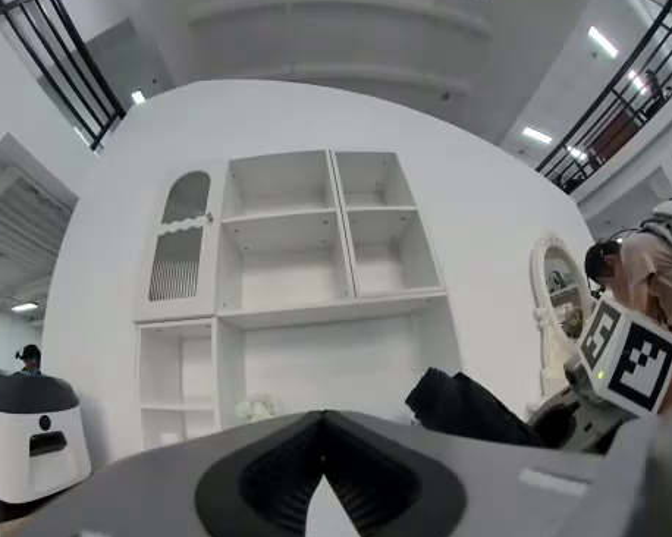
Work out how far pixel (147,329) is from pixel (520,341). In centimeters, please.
The distance is about 150.4 centimeters.
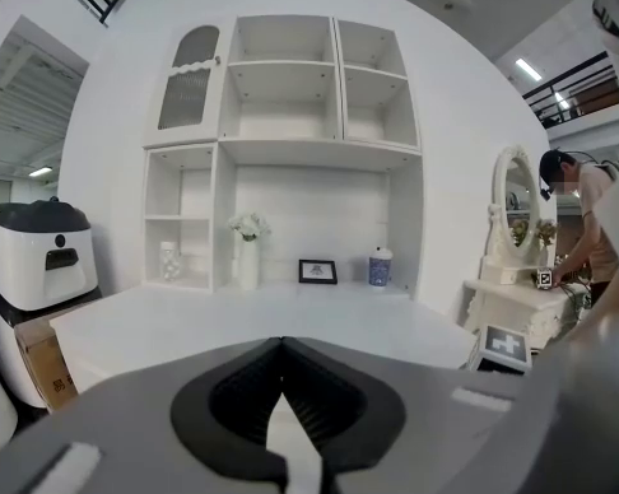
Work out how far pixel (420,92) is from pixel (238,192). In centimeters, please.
The distance is about 109.5 centimeters.
